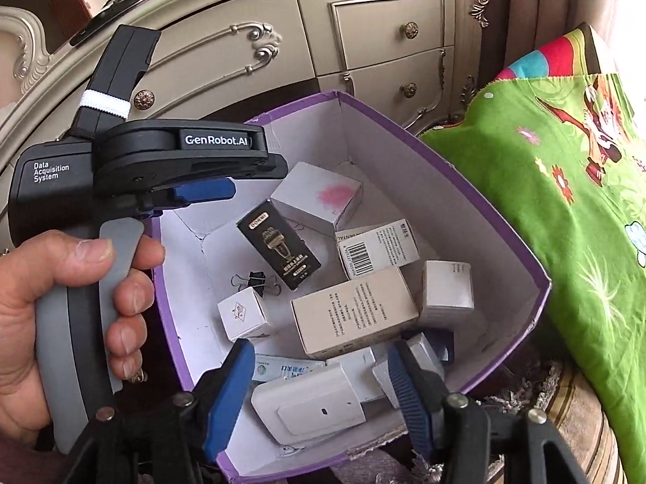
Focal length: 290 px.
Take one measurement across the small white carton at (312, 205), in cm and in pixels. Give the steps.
Physical size ≈ 7.1 cm
Edge pixels: (304, 225), (328, 170)
Size in pixels = √((328 − 304)² + (225 − 170)²) = 60 px
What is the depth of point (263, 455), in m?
0.192
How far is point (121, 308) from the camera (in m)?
0.107
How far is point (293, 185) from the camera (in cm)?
32.3
